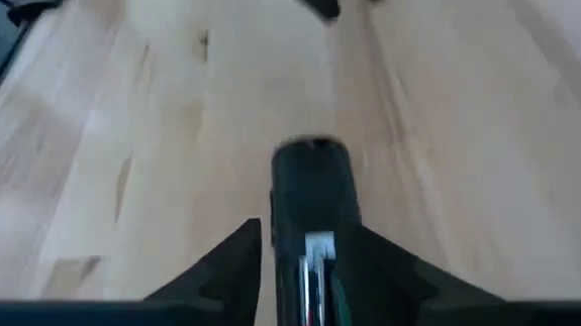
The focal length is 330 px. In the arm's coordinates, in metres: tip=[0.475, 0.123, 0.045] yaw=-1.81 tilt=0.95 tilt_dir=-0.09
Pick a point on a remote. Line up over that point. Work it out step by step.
Remote: pixel (314, 215)
Going straight down, the gripper lands at: (311, 260)
Gap right in the picture ≈ 0.002 m
Gap up in the picture ≈ 0.020 m
Picture right, in the arm's axes = (cos(yaw), sin(yaw)) = (cos(-1.81), sin(-1.81)) = (-0.237, -0.972)
Picture up, in the arm's axes = (-sin(yaw), cos(yaw)) = (0.972, -0.237)
Move = gap right × picture right + gap up × picture up = 0.002 × (-0.237, -0.972) + 0.020 × (0.972, -0.237) = (0.019, -0.007) m
Target = tip + move = (0.475, 0.123) + (0.019, -0.007) = (0.494, 0.116) m
Length of the move = √(0.019² + (-0.007)²) = 0.02025 m
Lined up already (within 0.02 m)? 0.02025 ≥ 0.02, so no
